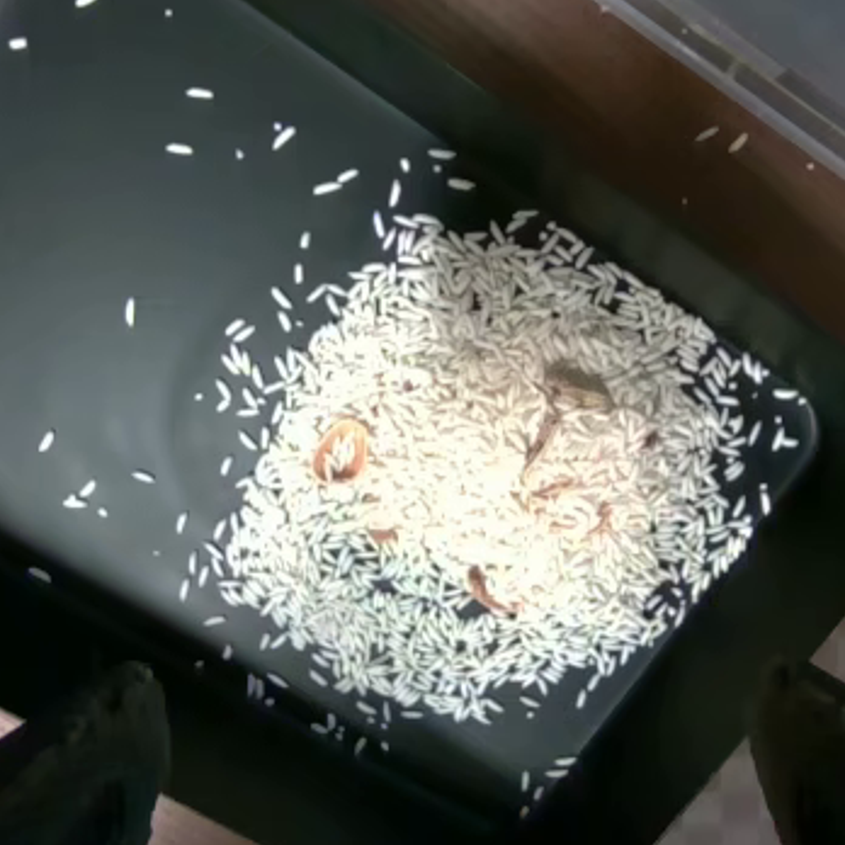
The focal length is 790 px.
Prompt: Is the black tray @ (49,219) on the gripper's right or left side?
Response: Left

Prompt: Is the gripper going to be short of the black tray @ (49,219) even after moving 8 inches in the direction it points? Answer yes or no.
Response: No

Prompt: Robot, how far up or down in your own frame do you need to shift to line up with the black tray @ (49,219)? Give it in inches.
Response: 1.2 inches up

